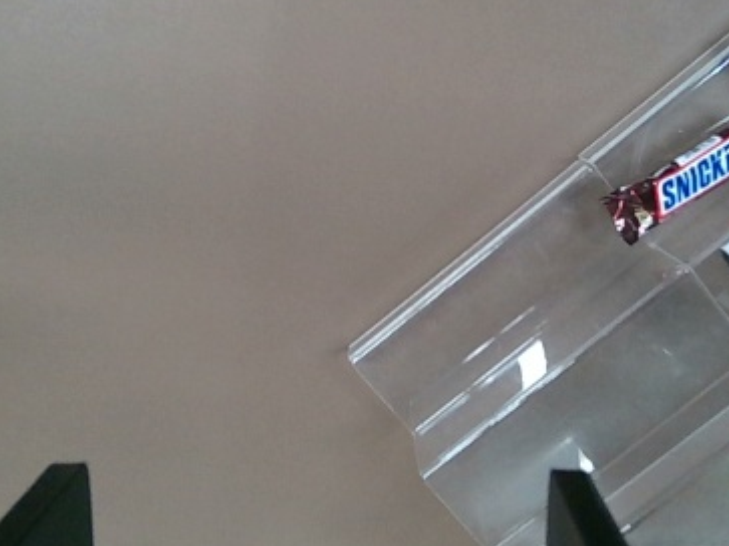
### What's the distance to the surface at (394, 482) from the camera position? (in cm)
64 cm

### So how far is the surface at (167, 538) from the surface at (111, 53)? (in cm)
37 cm

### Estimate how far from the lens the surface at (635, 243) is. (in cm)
54 cm

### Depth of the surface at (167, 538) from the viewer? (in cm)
65 cm

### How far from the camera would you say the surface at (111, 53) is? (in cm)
57 cm

